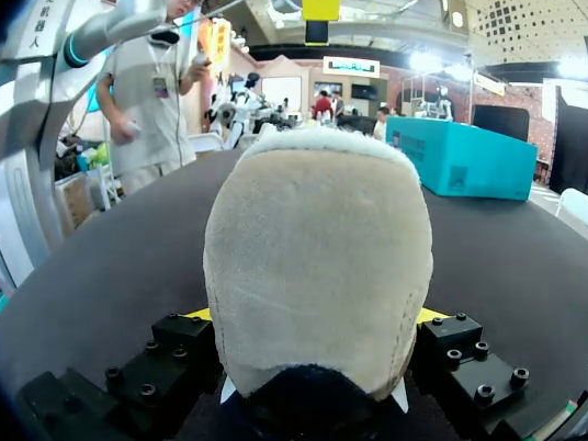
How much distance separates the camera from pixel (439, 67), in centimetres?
Looks like 402.9 cm.
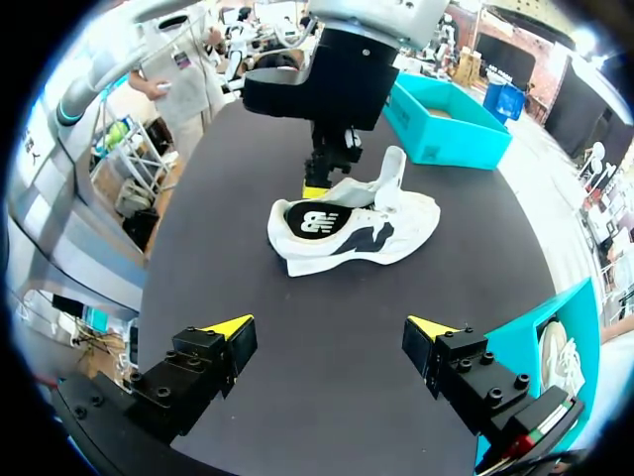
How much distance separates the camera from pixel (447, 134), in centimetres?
Looks like 37.2 cm.
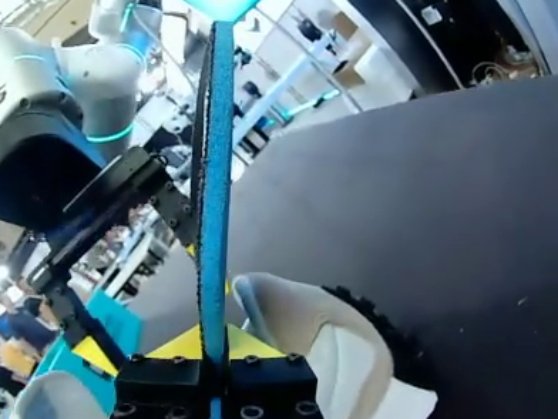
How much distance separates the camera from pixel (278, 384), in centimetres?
Looks like 7.2 cm.
